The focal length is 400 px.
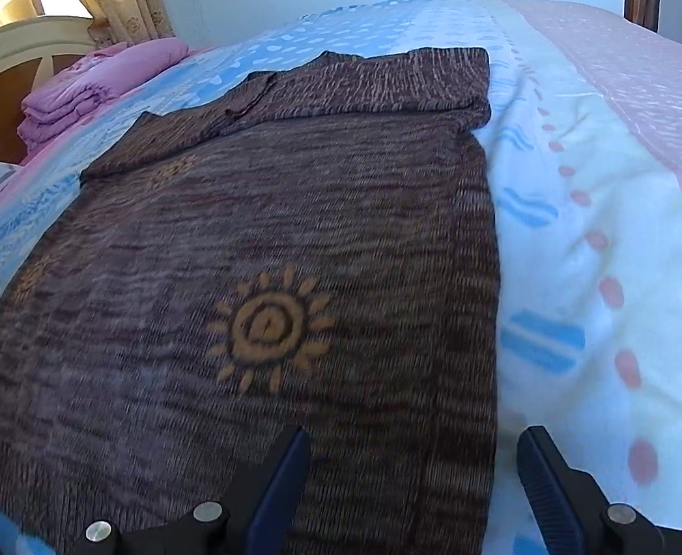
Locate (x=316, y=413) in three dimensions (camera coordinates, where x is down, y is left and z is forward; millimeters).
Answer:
(45, 9, 130)

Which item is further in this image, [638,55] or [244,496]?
[638,55]

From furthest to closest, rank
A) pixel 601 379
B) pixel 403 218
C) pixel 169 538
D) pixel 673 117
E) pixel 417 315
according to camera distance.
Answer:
pixel 673 117, pixel 403 218, pixel 417 315, pixel 601 379, pixel 169 538

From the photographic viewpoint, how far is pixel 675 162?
0.588 feet

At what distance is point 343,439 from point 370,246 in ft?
0.275

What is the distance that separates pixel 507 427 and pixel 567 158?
169 millimetres

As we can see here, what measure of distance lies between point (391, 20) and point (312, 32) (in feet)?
0.570

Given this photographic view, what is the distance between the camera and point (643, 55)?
1.308 feet

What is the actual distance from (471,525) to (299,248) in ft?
0.450

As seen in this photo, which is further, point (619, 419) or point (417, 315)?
point (417, 315)

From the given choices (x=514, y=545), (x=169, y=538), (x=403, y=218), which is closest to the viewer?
(x=169, y=538)

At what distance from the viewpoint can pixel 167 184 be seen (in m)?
0.290

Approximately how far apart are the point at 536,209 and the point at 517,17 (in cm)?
72.8

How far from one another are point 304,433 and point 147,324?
4.45 inches

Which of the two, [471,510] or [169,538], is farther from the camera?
[471,510]

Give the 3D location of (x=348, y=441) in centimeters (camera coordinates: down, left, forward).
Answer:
(5.2, -0.1, 12.1)

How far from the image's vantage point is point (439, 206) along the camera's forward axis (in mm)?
180

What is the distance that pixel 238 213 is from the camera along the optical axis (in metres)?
0.224

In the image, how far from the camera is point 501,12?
70.9 centimetres

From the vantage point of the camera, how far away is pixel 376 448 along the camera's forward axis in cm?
11.7

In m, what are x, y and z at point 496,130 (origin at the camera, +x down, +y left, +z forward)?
(-0.098, -0.096, 0.235)

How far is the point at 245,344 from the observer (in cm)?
15.6

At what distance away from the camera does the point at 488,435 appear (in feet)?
0.360
